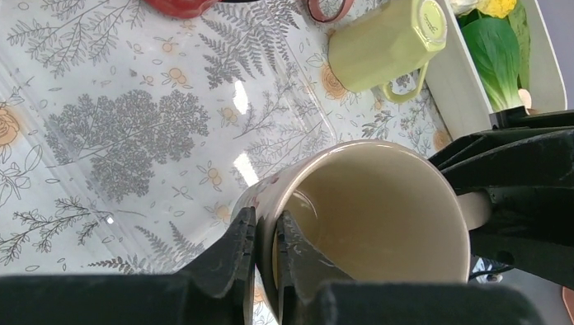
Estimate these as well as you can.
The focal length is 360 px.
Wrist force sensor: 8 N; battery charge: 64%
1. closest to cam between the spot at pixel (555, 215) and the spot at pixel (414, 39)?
The spot at pixel (555, 215).
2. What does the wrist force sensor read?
The wrist force sensor reads 8 N.
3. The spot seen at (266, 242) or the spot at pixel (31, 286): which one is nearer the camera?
The spot at pixel (31, 286).
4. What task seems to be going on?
Moving a cup
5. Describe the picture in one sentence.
A black gripper holds a cream-coloured cup above a tablecloth with a plant pattern, with a yellow-green mug lying on its side and a white container of leafy greens nearby.
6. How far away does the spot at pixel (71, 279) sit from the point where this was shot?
About 3.3 centimetres.
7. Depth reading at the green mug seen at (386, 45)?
About 37.2 centimetres.
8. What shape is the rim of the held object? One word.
Round
